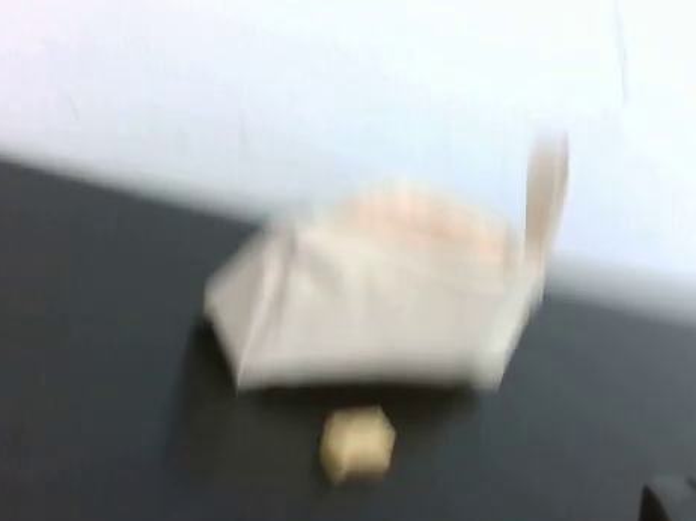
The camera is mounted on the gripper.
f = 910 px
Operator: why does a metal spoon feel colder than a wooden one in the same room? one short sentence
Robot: Metal conducts heat away from your hand faster than wood does.
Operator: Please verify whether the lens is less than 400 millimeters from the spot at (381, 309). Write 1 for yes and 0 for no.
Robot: 0
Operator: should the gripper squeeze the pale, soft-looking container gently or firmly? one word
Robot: Gently
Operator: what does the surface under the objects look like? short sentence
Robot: It's a dark, nearly black flat surface.
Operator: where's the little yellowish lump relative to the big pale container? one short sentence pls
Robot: It's right next to the container, on the side nearer the camera.
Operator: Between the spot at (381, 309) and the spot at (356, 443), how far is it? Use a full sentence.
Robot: The vector from the spot at (356, 443) to the spot at (381, 309) has a length of 81 millimeters.
